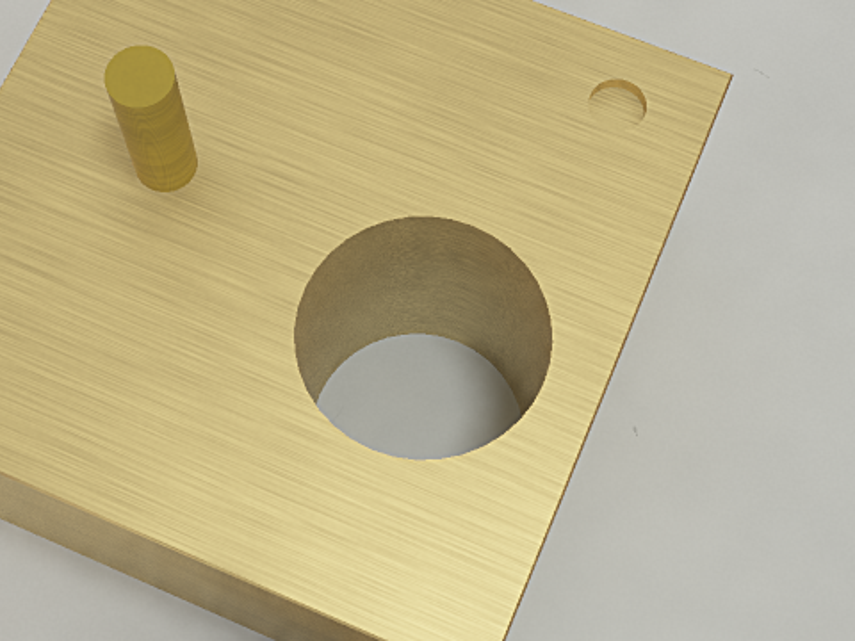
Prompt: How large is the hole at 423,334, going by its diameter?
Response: 48 millimeters

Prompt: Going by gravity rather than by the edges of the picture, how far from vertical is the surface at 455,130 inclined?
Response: 90 degrees

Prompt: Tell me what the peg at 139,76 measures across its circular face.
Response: 12 millimeters

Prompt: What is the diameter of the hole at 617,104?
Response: 11 millimeters

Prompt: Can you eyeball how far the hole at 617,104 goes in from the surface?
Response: 3 millimeters

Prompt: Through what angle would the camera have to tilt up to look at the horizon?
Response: 70 degrees

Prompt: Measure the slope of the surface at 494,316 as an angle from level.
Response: 90 degrees

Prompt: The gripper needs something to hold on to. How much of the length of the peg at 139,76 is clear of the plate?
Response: 35 millimeters

